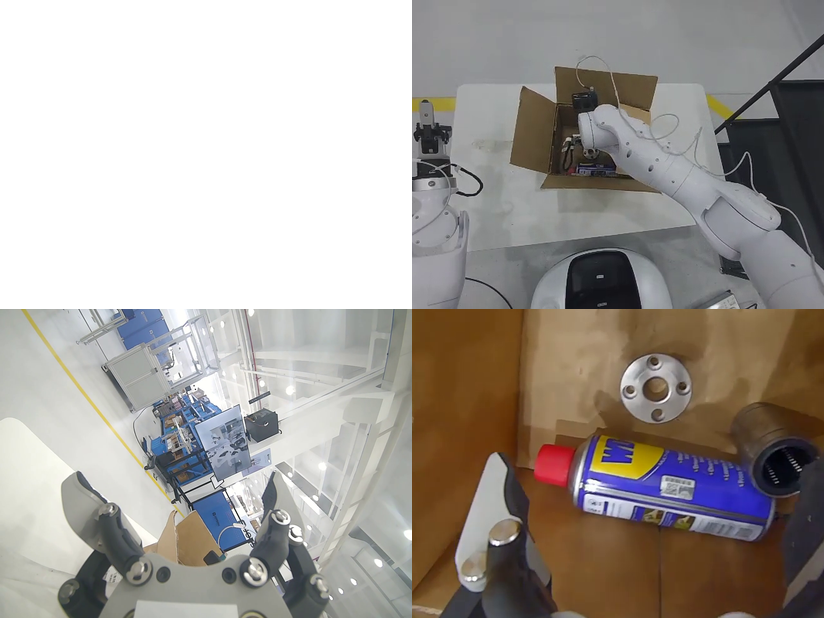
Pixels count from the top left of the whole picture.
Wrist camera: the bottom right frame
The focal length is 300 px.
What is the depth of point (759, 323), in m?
0.231
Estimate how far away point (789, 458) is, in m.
0.218
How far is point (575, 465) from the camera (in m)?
0.227
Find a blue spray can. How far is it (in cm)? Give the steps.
Pixel: (675, 492)
Endpoints: (535, 462), (774, 507)
Apparent size = sqrt((774 - 535)^2 + (507 - 462)^2) = 243 px
Physical size ≈ 19.2 cm
Depth = focal length * physical size / apparent size = 300 * 19.2 / 243 = 23.7 cm
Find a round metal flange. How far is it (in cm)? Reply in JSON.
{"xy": [651, 389], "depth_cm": 24.3}
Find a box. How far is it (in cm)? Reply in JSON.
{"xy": [431, 341], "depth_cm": 13.8}
